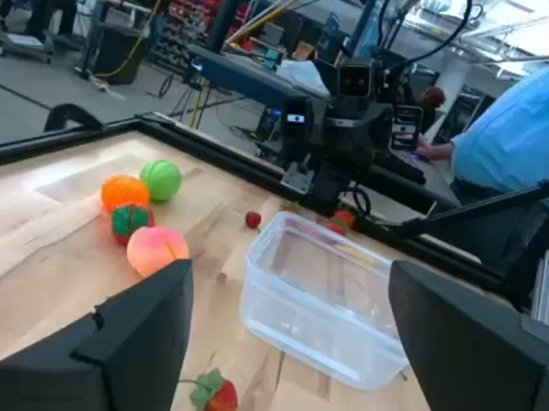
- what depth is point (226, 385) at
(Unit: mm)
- I'd say 255 mm.
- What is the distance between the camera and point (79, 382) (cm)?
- About 5.0 cm.
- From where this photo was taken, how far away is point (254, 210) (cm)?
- Roughly 49.0 cm from the viewpoint.
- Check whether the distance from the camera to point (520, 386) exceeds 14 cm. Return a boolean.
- False
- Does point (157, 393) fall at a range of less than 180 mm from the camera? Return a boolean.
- True
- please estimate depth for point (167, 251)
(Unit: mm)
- That's 329 mm.
